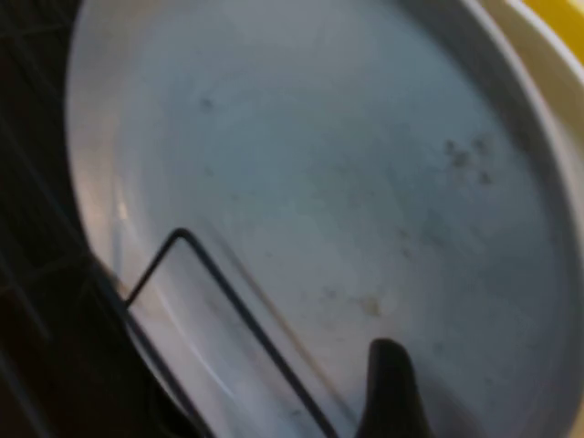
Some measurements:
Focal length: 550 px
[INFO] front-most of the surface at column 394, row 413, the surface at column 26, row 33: the surface at column 394, row 413
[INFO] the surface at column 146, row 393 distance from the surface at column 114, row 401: 14 mm
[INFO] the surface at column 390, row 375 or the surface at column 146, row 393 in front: the surface at column 390, row 375
